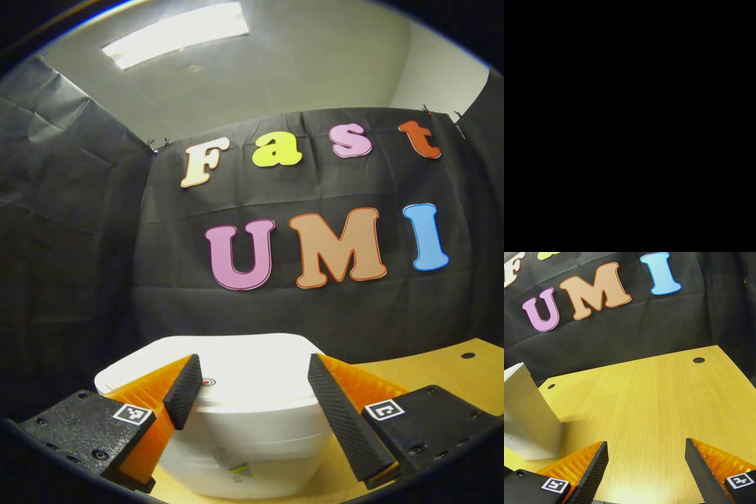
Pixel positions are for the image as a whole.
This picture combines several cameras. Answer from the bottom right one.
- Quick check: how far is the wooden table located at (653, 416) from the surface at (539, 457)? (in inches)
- 14.3 in
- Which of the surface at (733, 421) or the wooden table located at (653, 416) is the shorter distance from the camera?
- the surface at (733, 421)
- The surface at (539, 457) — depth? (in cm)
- 36.6 cm
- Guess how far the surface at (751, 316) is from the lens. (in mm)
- 668 mm
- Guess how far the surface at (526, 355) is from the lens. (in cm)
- 98.5 cm
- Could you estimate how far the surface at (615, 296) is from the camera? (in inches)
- 29.5 in
